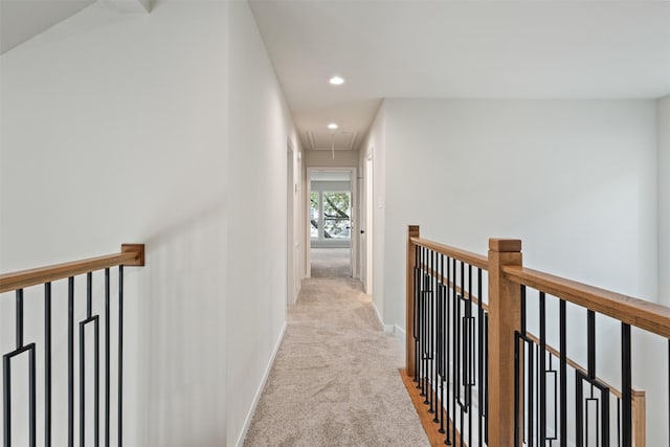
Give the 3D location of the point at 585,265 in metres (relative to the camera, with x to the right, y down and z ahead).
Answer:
(2.59, 0.43, 4.02)

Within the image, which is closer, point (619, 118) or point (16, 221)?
point (16, 221)

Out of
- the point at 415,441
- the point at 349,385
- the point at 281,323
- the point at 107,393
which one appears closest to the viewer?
the point at 107,393

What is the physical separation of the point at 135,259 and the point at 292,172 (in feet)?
10.9

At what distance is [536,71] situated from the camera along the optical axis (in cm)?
324

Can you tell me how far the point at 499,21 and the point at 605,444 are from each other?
2.29m

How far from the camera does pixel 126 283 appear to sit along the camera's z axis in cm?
177

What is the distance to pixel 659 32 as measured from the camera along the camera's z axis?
101 inches

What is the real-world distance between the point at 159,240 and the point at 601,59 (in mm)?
3360

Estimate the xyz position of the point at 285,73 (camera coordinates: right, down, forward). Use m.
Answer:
(-0.42, -1.26, 3.29)

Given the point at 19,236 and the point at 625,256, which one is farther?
the point at 625,256

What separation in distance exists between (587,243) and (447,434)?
9.99 feet

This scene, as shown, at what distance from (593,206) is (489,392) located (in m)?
3.43

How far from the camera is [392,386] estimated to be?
8.70 ft

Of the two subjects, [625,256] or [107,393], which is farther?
[625,256]

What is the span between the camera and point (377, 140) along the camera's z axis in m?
4.52

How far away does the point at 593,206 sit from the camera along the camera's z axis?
4.04m

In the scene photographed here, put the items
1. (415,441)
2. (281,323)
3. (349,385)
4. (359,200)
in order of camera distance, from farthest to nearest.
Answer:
1. (359,200)
2. (281,323)
3. (349,385)
4. (415,441)

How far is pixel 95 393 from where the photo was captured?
1.53 m

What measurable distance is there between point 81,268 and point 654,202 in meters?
5.00

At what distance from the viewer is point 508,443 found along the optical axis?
4.37 ft

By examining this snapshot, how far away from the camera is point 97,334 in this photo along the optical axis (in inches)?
59.3

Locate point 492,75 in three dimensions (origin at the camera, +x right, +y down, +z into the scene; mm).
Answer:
(1349, -1264, 3338)
